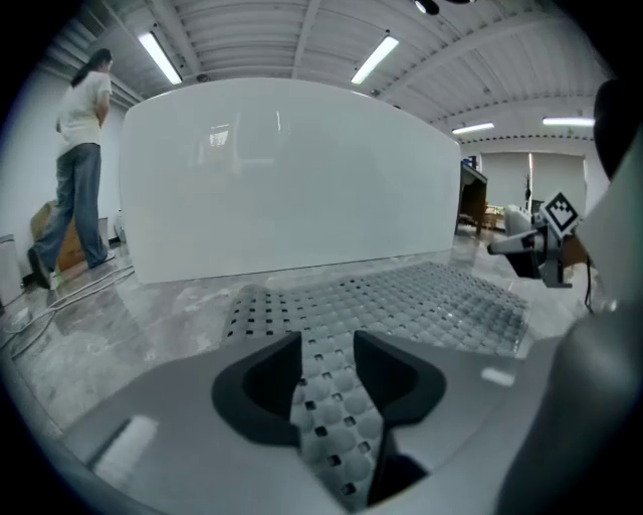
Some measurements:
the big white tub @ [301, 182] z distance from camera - 14.4 in.
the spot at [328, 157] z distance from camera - 14.3 in.
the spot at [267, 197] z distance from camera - 13.9 in.
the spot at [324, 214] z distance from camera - 16.2 in.
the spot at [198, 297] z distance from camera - 10.2 in.
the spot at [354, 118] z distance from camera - 13.6 in.
